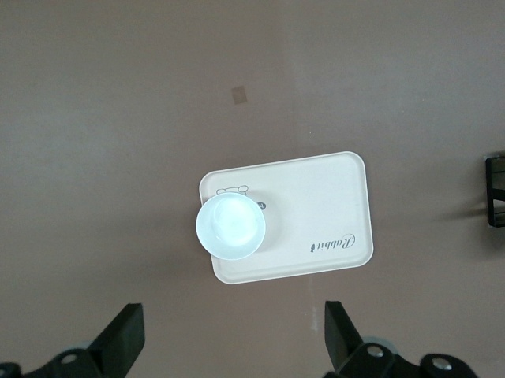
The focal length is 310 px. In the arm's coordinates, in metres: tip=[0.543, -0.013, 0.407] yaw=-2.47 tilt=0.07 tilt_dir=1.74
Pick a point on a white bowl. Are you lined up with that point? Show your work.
White bowl: at (230, 220)
Going straight down, the gripper lands at: (256, 193)
Gap right in the image ≈ -0.049 m
Gap up in the image ≈ -0.047 m
Image right, in the arm's axes = (cos(yaw), sin(yaw)) = (cos(-2.47), sin(-2.47)) = (-0.783, -0.622)
Image up, in the arm's axes = (-sin(yaw), cos(yaw)) = (0.622, -0.783)
Move = gap right × image right + gap up × image up = -0.049 × (-0.783, -0.622) + (-0.047) × (0.622, -0.783) = (0.009, 0.067) m
New position = tip + move = (0.543, -0.013) + (0.009, 0.067) = (0.552, 0.054) m
Distance to move = √(0.009² + 0.067²) = 0.068 m
Lined up (within 0.02 m)? 0.068 ≥ 0.02, so no
